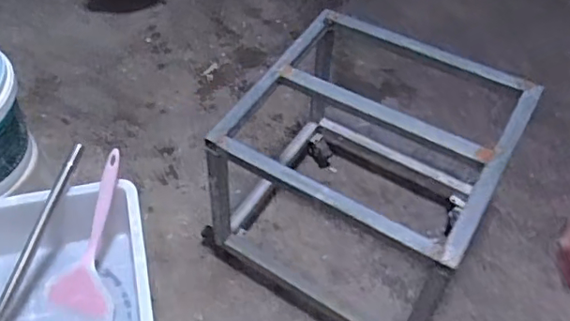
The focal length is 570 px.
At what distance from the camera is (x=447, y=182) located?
4.152 ft

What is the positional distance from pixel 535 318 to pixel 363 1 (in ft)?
3.22

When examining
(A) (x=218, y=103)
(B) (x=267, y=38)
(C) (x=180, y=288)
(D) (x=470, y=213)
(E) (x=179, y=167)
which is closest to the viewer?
(D) (x=470, y=213)

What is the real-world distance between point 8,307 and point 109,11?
1.14m

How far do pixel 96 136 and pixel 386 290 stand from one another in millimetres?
765

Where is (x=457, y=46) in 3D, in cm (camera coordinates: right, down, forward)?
(46.9, -31.9, 163.3)

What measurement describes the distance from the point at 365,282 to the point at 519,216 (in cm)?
35.1

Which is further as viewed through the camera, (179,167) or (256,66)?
(256,66)

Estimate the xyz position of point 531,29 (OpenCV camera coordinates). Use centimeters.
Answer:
(65.9, -36.1, 163.2)

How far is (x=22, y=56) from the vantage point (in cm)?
154.1

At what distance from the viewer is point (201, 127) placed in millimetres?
1419

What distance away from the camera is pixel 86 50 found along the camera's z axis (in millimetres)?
1544

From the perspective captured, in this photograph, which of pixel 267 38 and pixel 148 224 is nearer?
pixel 148 224

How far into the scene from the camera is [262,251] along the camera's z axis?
3.820ft

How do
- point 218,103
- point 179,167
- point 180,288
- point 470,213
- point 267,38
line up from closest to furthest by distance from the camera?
1. point 470,213
2. point 180,288
3. point 179,167
4. point 218,103
5. point 267,38

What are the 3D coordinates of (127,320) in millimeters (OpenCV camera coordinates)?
(-228, 229, 811)

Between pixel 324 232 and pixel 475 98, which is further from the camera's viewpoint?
pixel 475 98

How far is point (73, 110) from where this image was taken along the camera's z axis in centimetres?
141.7

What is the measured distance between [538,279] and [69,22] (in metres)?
1.37

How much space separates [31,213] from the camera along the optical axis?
81.9 cm

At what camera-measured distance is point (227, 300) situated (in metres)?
1.11

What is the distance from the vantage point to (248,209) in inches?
45.79

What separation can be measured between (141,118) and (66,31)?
0.43 meters
